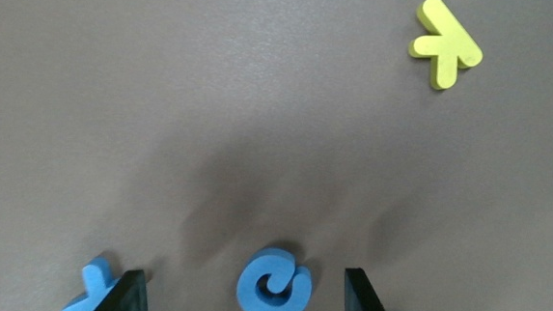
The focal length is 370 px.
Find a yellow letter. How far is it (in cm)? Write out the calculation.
Location: (445, 53)
Endpoints: (420, 58), (460, 25)
Span in pixels = √((460 − 420)² + (58 − 25)²) = 52 px
Real span ≈ 2.0 cm
Distance = focal length × real span / span in pixels = 370 × 2.0 / 52 = 14.2 cm
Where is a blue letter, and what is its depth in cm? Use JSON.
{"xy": [273, 284], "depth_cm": 16.0}
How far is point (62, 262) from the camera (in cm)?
17.0
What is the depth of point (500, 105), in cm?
16.1
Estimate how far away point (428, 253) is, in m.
0.168
